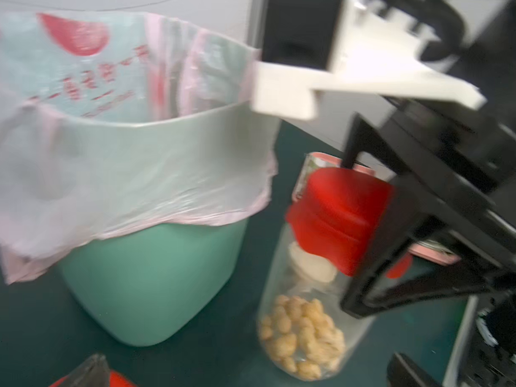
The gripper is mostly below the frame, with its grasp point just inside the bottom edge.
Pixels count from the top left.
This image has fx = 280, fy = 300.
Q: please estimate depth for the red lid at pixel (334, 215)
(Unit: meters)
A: about 0.142 m
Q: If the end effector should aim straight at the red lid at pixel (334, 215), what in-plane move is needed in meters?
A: 0.044 m right, then 0.023 m up
